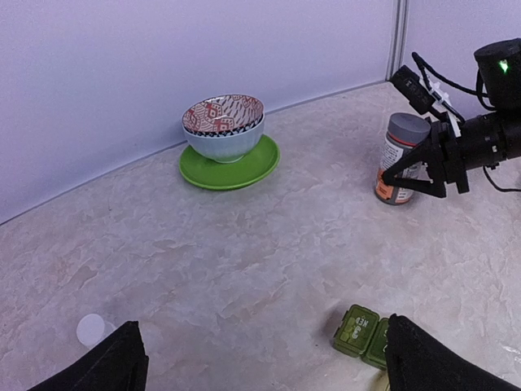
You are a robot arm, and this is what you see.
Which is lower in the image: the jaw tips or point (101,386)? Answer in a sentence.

In the image, point (101,386) appears lower than the jaw tips.

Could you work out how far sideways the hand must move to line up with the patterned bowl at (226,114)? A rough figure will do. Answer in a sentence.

The left/right gap between the gripper fingers and the patterned bowl at (226,114) measures 6 centimetres to the left.

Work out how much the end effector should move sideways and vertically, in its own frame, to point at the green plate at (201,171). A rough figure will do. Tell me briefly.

Go 9 centimetres to the left and 6 centimetres down.

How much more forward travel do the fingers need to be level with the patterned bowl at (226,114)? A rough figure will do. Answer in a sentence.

The along-axis distance from the fingertips to the patterned bowl at (226,114) works out to 40 centimetres.

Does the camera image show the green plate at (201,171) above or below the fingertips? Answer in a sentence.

The green plate at (201,171) appears above the fingertips in the camera image.

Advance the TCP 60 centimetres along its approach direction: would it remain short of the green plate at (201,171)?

no

